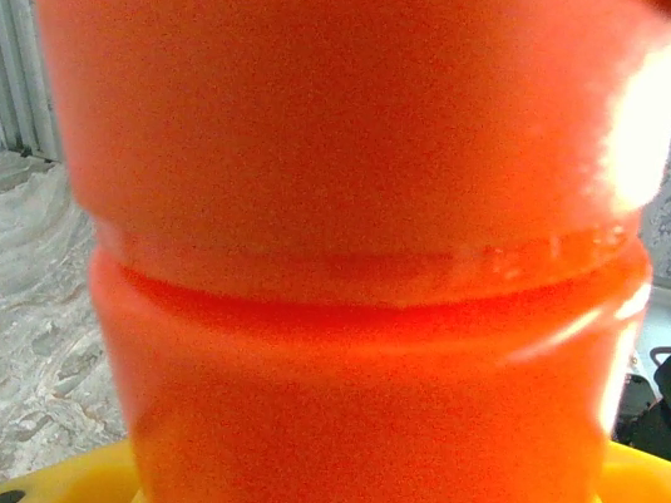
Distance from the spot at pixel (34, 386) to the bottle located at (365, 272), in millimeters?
452 millimeters

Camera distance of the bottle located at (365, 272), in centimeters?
4.6 centimeters

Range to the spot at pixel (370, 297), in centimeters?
4.7 centimeters

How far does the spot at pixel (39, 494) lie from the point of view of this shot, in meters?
0.063 meters

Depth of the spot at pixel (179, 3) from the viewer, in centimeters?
3.9 centimeters

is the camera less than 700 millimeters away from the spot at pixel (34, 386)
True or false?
true

